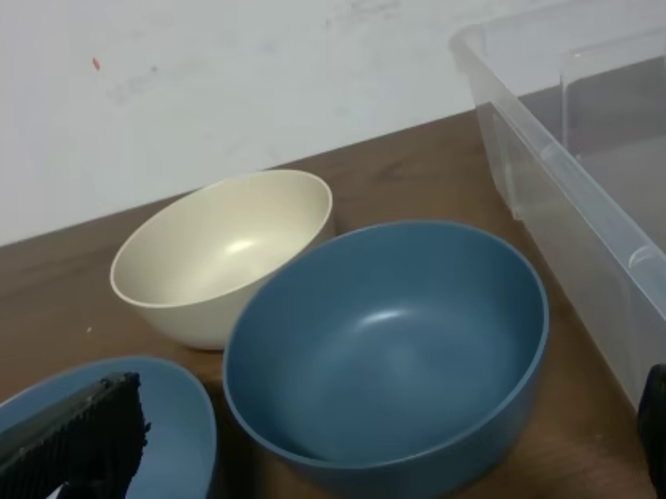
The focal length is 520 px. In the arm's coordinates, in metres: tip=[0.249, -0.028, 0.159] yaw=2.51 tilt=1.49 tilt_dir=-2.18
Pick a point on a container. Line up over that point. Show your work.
Container: pixel (618, 249)
Where the gripper would land: below the image
Offset right in the image ~ 0.072 m
Offset up in the image ~ 0.076 m
Image right, in the arm's axes = (cos(yaw), sin(yaw)) = (cos(2.51), sin(2.51)) = (-0.807, 0.590)
Image up, in the arm's axes = (-sin(yaw), cos(yaw)) = (-0.590, -0.807)
Move = offset right * image right + offset up * image up = 0.072 * (-0.807, 0.590) + 0.076 * (-0.590, -0.807) = (-0.103, -0.019) m
New position = tip + move = (0.249, -0.028) + (-0.103, -0.019) = (0.146, -0.047) m
Length of the move = sqrt((-0.103)**2 + (-0.019)**2) = 0.105 m
Lined up before the move (within 0.02 m)? 0.105 >= 0.02, so no
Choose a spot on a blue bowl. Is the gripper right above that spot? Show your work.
Blue bowl: pixel (384, 347)
Where the gripper would land: below the image
Offset right in the image ~ -0.034 m
Offset up in the image ~ 0.177 m
Image right, in the arm's axes = (cos(yaw), sin(yaw)) = (cos(2.51), sin(2.51)) = (-0.807, 0.590)
Image up, in the arm's axes = (-sin(yaw), cos(yaw)) = (-0.590, -0.807)
Move = offset right * image right + offset up * image up = -0.034 * (-0.807, 0.590) + 0.177 * (-0.590, -0.807) = (-0.077, -0.163) m
New position = tip + move = (0.249, -0.028) + (-0.077, -0.163) = (0.172, -0.191) m
Length of the move = sqrt((-0.077)**2 + (-0.163)**2) = 0.180 m
Lined up (within 0.02 m)? 0.180 >= 0.02, so no
